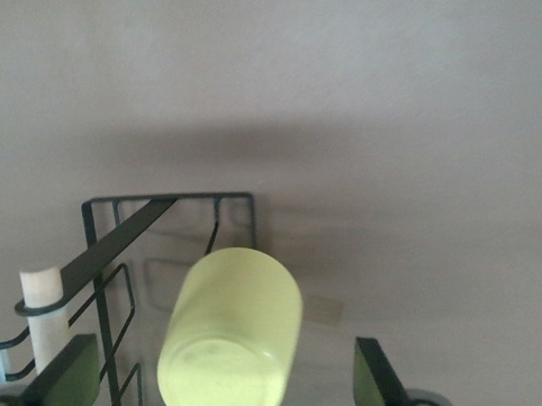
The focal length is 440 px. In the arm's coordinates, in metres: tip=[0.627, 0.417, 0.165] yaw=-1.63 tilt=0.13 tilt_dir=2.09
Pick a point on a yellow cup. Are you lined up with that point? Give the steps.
Yellow cup: pixel (229, 344)
Going straight down, the gripper lands at: (246, 294)
Error right in the picture ≈ -0.004 m
Error up in the picture ≈ -0.011 m
Picture right, in the arm's axes = (cos(yaw), sin(yaw)) = (cos(-1.63), sin(-1.63)) = (-0.059, -0.998)
Picture up, in the arm's axes = (-sin(yaw), cos(yaw)) = (0.998, -0.059)
Move = error right × picture right + error up × picture up = -0.004 × (-0.059, -0.998) + (-0.011) × (0.998, -0.059) = (-0.011, 0.005) m
New position = tip + move = (0.627, 0.417) + (-0.011, 0.005) = (0.616, 0.422) m
Length of the move = √((-0.011)² + 0.005²) = 0.012 m
Lined up (within 0.02 m)? 0.012 < 0.02, so yes
